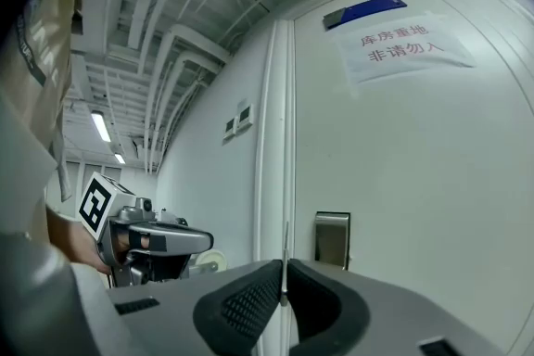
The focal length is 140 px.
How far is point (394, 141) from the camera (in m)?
0.206
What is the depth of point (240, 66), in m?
0.638
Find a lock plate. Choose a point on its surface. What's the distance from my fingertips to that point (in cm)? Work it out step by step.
Where the fingertips would meet: at (275, 257), depth ≈ 10.7 cm
Lock plate: at (332, 238), depth ≈ 25.7 cm
Forward = object depth - fingertip depth = 25.7 - 10.7 = 15.0 cm
Right of the fingertips ≈ 10.0 cm
Down from the fingertips ≈ 3.8 cm
Total distance = √(forward² + right² + down²) = √(15.0² + 10.0² + 3.8²) = 18.4 cm
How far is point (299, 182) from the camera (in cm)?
32.9
